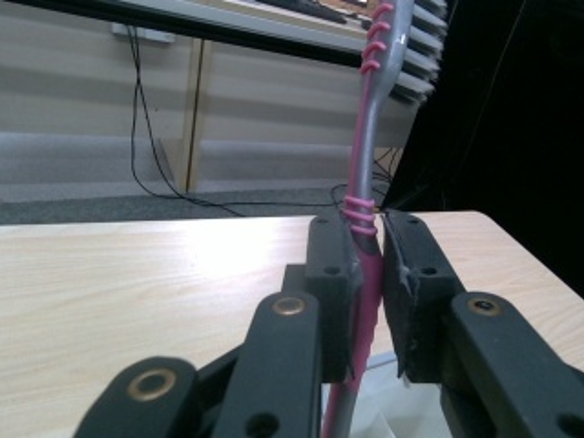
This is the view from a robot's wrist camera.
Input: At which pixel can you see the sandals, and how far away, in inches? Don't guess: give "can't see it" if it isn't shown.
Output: can't see it
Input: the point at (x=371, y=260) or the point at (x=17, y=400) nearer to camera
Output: The point at (x=371, y=260).
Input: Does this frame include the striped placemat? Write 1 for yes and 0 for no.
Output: 0
